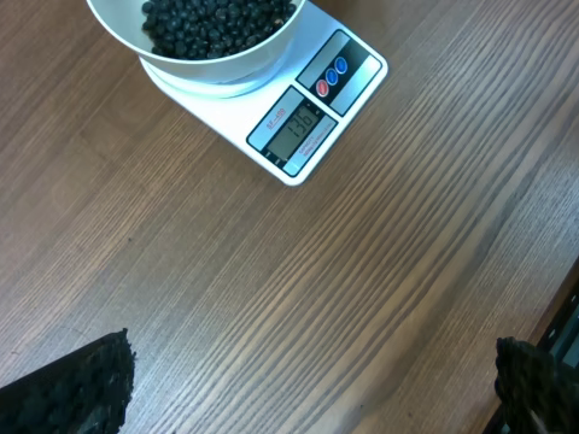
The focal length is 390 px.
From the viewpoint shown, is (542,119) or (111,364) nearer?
(111,364)

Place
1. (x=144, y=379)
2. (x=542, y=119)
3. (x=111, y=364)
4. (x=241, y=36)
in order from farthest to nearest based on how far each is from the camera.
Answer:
(x=542, y=119), (x=144, y=379), (x=241, y=36), (x=111, y=364)

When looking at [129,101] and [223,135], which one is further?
[129,101]

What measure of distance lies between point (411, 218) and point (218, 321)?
196 millimetres

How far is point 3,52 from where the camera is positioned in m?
0.390

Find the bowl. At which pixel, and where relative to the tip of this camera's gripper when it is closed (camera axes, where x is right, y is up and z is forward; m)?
(214, 74), offset (-0.062, 0.138, 0.196)

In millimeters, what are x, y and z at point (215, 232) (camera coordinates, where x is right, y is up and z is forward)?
(-65, -13, 358)

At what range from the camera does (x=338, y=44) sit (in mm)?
358

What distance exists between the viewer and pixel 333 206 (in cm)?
35.8

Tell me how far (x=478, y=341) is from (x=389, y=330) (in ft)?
0.269

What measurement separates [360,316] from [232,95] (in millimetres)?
224

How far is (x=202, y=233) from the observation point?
14.11 inches

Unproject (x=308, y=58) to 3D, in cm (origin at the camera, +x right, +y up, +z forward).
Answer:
(1.8, 14.4, 35.5)

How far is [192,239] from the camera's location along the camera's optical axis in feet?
1.174

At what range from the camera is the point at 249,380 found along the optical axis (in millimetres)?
339

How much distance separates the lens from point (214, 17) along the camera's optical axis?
1.062 feet

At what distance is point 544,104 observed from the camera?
367mm

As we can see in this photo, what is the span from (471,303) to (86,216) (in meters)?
0.355
